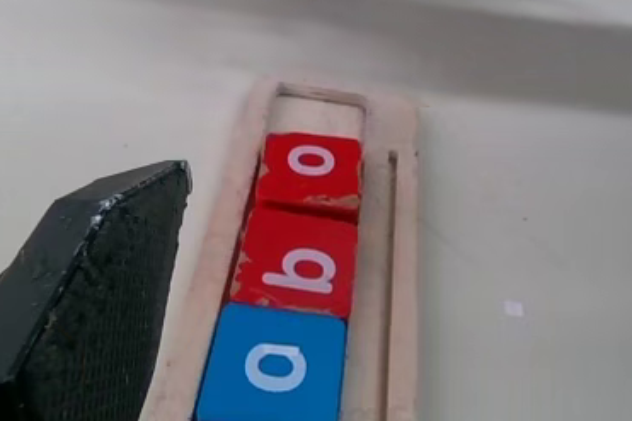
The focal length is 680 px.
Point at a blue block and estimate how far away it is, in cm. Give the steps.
Position in the image: (273, 377)
Edges: (208, 361), (342, 380)
Size in the image = sqrt((342 - 208)^2 + (380 - 361)^2) = 135 px
True size ≈ 3.3 cm
Distance from the camera = focal length * true size / size in the image = 680 * 3.3 / 135 = 16.6 cm
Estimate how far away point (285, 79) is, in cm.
24.8
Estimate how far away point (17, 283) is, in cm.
6.6
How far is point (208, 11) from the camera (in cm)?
27.8
